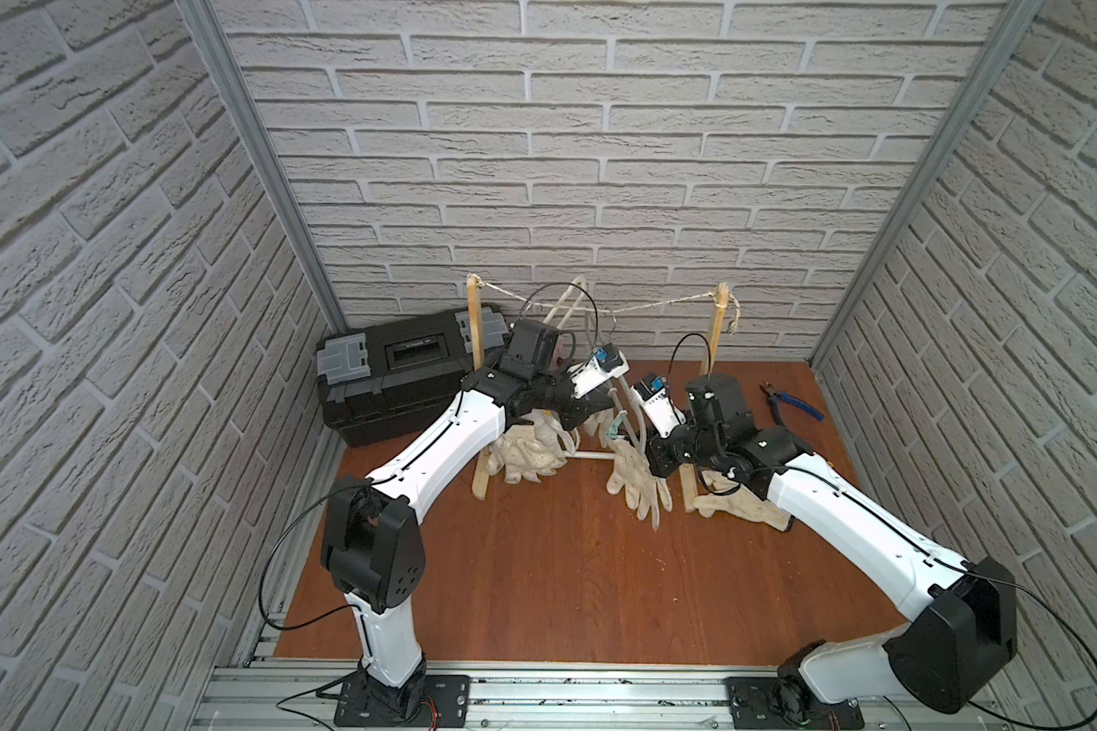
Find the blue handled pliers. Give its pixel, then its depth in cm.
(774, 396), 114.0 cm
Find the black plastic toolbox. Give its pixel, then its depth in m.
(388, 385), 0.950 m
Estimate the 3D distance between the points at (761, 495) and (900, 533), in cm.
14.0
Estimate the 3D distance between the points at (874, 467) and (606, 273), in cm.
71.7
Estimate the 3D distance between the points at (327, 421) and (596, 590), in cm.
61.8
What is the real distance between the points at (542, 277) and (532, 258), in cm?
5.3
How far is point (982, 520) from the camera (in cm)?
77.5
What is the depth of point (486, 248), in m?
1.040
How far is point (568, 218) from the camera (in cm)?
98.1
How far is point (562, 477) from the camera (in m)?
1.012
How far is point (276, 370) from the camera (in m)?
0.934
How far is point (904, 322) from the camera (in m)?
0.959
